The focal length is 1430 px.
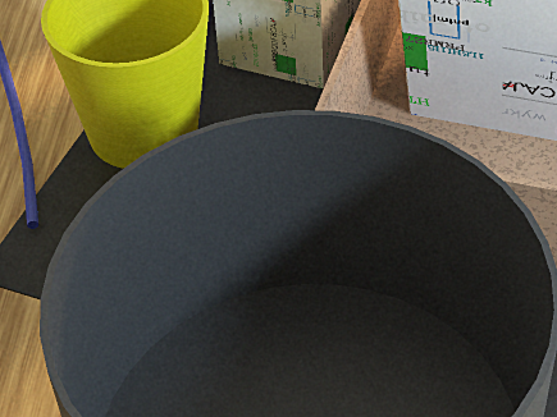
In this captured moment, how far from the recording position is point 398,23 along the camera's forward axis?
2.716 feet

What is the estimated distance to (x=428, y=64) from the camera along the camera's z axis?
0.72 meters

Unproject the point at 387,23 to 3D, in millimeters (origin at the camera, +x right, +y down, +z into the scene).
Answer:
(61, -103, 793)

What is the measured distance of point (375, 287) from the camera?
69.0 cm

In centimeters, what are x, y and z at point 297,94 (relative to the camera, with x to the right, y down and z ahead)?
(1.1, -6.4, 79.6)

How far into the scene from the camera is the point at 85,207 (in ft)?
1.92

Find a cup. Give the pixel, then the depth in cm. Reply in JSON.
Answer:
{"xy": [129, 31], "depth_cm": 77.1}

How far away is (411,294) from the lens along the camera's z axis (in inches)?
26.80

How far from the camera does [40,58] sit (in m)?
0.83

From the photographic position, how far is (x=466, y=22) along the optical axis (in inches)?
26.71

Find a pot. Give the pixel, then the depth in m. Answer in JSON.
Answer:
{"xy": [302, 330], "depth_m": 0.678}

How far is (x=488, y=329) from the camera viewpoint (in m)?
0.65
